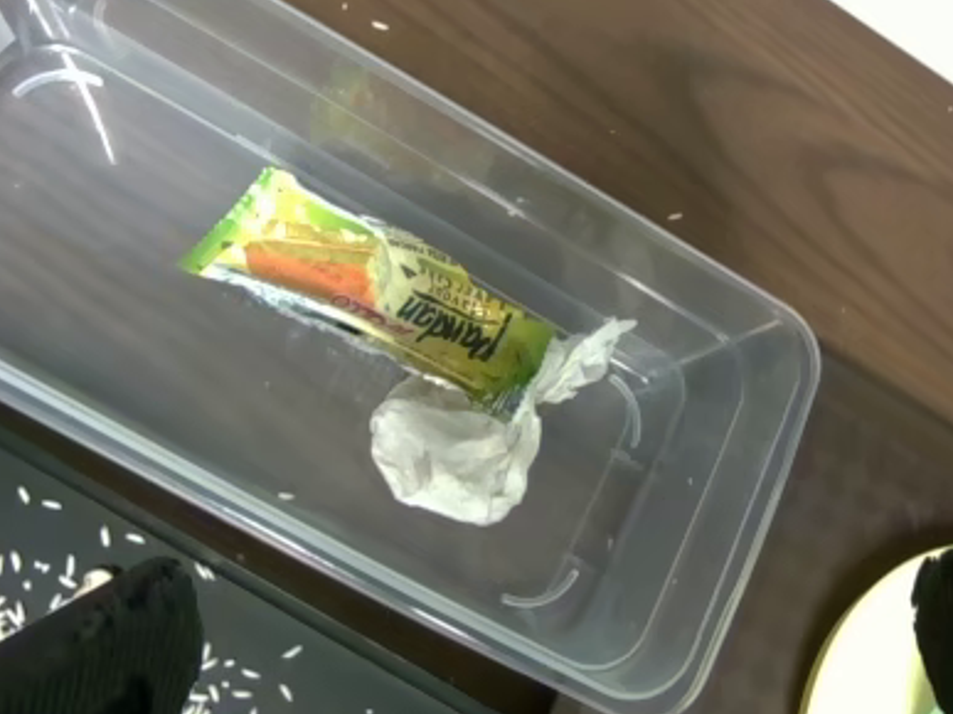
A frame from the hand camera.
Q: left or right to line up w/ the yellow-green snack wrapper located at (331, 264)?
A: My answer: left.
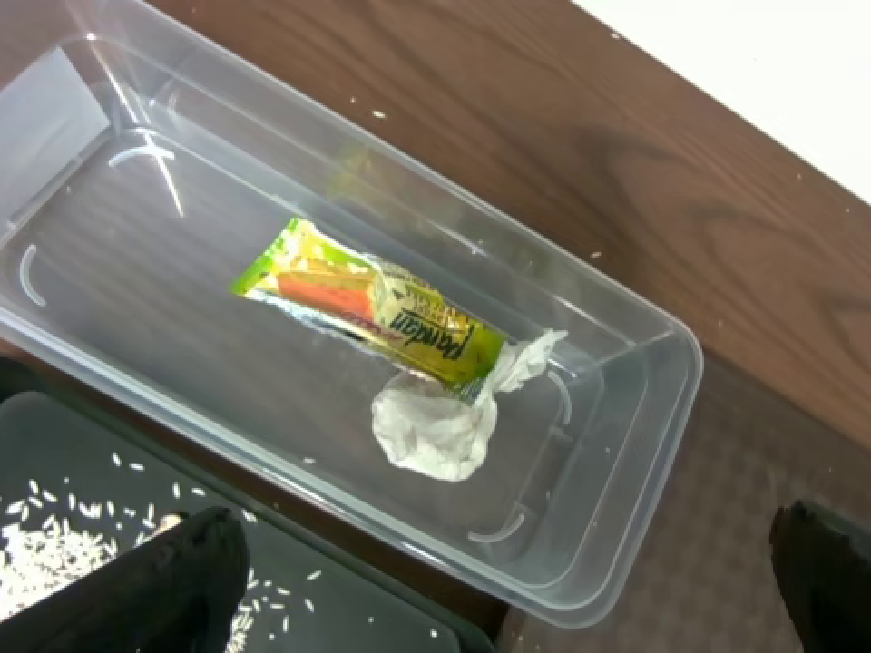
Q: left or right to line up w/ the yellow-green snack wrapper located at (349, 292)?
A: My answer: left.
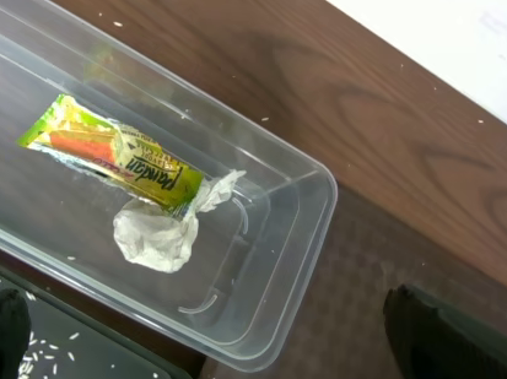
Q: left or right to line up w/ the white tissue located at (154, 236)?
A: My answer: left.
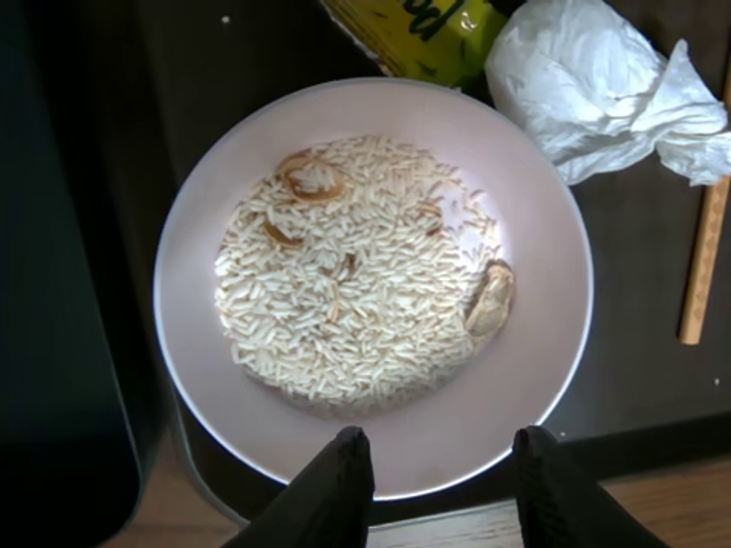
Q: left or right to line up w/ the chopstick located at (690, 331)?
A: My answer: right.
